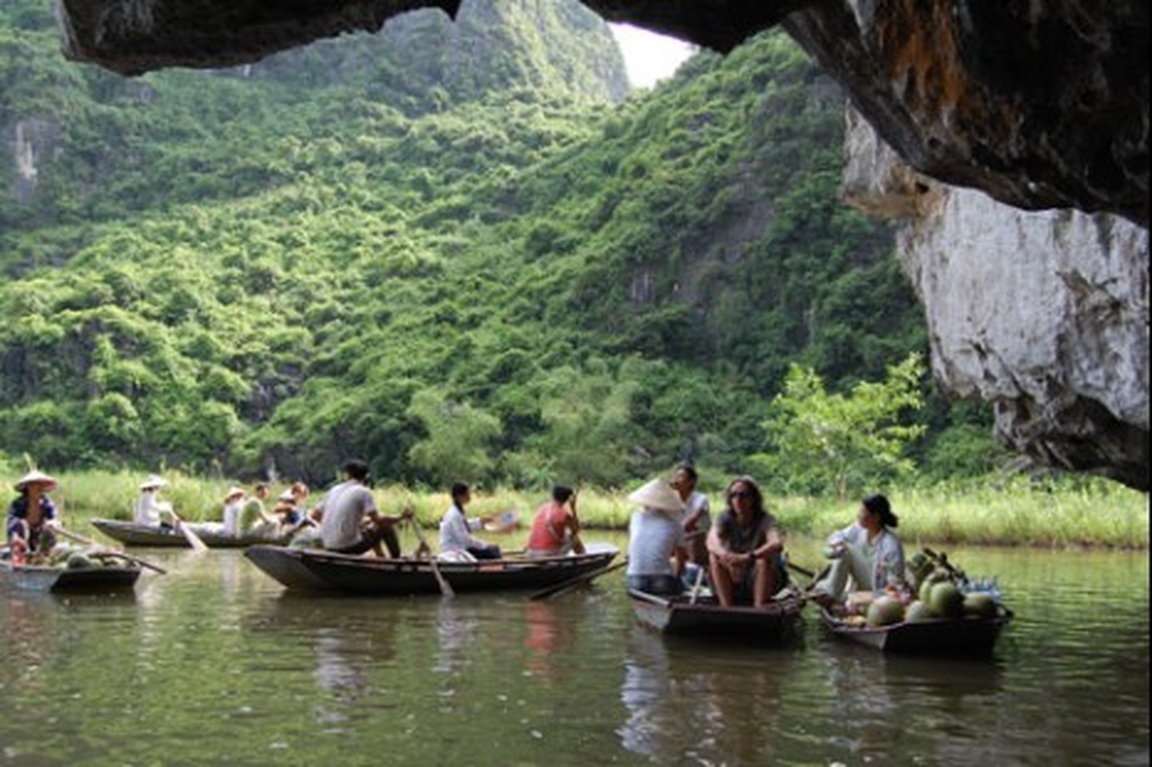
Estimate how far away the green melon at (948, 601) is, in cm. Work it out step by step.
Edges: (927, 600), (964, 600)
Physical size ≈ 26.6 cm
Size in pixels = 964 - 927 = 37 px
Focal length ≈ 1290 px
Depth = focal length · physical size / size in pixels = 1290 · 26.6 / 37 = 927.4 cm
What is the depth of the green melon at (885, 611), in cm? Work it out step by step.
Edges: (867, 611), (904, 611)
Physical size ≈ 27.5 cm
Size in pixels = 904 - 867 = 37 px
Depth = focal length · physical size / size in pixels = 1290 · 27.5 / 37 = 958.8 cm
